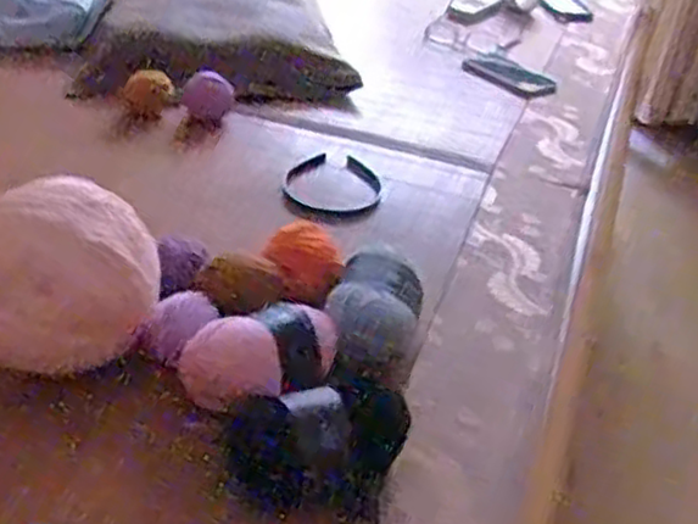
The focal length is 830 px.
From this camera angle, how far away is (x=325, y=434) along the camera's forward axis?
0.611 m

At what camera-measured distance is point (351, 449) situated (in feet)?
1.987

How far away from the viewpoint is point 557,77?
1334mm

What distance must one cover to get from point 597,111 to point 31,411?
0.916 metres

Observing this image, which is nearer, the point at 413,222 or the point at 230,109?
the point at 413,222

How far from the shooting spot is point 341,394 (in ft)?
2.057

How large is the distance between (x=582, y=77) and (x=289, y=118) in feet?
1.687

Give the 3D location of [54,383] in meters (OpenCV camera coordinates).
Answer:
(-0.233, 0.096, 0.649)

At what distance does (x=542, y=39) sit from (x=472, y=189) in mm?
586

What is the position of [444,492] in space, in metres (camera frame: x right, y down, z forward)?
(0.066, 0.161, 0.584)

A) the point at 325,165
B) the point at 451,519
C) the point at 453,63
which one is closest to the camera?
the point at 451,519

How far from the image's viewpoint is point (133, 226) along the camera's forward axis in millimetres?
655

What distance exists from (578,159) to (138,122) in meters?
0.571

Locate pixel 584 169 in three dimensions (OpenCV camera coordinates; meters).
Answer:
(0.296, -0.116, 1.066)

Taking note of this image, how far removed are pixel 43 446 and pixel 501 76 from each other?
94.7cm

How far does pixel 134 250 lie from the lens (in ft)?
2.127

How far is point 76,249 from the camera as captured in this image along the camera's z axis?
2.041ft

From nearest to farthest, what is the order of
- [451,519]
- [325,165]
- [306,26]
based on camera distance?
[451,519] < [325,165] < [306,26]

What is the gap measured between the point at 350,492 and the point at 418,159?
547 millimetres

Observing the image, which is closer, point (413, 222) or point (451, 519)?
point (451, 519)

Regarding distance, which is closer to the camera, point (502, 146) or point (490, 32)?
point (502, 146)

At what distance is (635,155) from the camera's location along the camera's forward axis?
1.819 metres

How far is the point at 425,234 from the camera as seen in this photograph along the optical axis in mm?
914
